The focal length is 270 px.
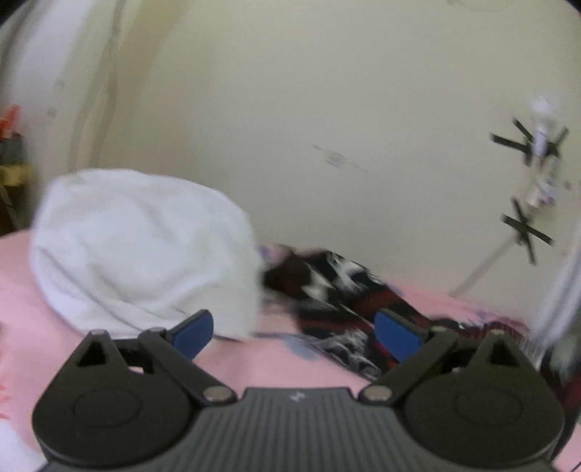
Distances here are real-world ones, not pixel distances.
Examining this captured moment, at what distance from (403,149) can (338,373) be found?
43.3 cm

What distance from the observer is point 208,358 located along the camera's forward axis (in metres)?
0.22

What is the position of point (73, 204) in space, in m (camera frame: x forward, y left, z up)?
(0.198, 0.219, 0.044)

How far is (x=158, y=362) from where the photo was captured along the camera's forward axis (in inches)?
2.76

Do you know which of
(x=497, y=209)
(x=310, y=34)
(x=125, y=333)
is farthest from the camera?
(x=497, y=209)

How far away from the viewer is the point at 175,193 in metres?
0.30

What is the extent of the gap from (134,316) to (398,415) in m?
0.20

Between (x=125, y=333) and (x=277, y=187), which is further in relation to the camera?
(x=277, y=187)

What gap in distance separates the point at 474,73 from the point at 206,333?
27.18 inches

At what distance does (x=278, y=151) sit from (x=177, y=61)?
31.5cm

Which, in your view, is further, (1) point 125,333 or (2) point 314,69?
(2) point 314,69

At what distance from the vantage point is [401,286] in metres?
0.57

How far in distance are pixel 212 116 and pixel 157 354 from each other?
1.708 feet

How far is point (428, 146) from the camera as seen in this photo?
1.565ft

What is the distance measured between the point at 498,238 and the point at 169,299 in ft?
2.23

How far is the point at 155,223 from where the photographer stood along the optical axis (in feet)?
0.78

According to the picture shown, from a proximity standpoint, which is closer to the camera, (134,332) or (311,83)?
(134,332)

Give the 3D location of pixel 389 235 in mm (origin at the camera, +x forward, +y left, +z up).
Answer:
(536, -195, 29)

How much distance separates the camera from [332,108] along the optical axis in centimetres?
46.9

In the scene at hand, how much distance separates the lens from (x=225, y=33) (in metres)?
0.42

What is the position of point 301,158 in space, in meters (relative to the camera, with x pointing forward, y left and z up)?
(0.502, -0.012, 0.174)

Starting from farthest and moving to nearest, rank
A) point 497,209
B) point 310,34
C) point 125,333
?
point 497,209 → point 310,34 → point 125,333

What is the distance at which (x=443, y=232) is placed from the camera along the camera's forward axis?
0.53 metres
